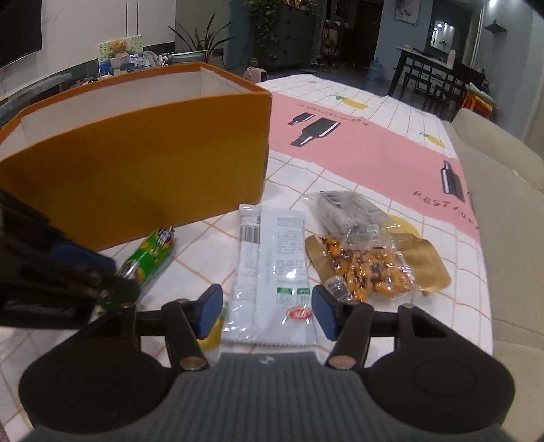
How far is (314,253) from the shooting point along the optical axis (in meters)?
0.214

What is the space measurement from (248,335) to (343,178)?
23.5 centimetres

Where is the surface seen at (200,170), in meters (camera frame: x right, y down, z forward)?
(-0.056, -0.049, 0.201)

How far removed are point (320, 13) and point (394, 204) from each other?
471.7cm

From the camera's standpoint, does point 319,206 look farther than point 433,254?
Yes

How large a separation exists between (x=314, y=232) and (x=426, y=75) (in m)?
4.050

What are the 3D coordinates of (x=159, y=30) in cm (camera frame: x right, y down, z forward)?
(-85.0, -155.6, 140.3)

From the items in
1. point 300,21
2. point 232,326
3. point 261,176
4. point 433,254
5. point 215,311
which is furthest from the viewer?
point 300,21

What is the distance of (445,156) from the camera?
442mm

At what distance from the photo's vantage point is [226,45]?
2.168 meters

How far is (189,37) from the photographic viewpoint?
1.578 meters

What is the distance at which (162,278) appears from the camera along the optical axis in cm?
18.8

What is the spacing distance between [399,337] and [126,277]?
0.164 metres

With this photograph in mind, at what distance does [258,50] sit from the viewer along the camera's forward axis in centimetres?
248.9

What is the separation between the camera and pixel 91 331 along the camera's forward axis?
64mm

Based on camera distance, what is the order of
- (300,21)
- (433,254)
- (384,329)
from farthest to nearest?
(300,21), (433,254), (384,329)

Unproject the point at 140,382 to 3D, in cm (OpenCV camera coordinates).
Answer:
(-2.9, 3.5, 4.5)

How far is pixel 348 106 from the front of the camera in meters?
0.585

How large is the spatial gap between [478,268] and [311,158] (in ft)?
0.872

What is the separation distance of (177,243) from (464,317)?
0.904 feet

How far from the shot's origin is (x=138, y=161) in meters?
0.166

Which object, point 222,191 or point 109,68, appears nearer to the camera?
point 222,191

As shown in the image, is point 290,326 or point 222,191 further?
point 222,191
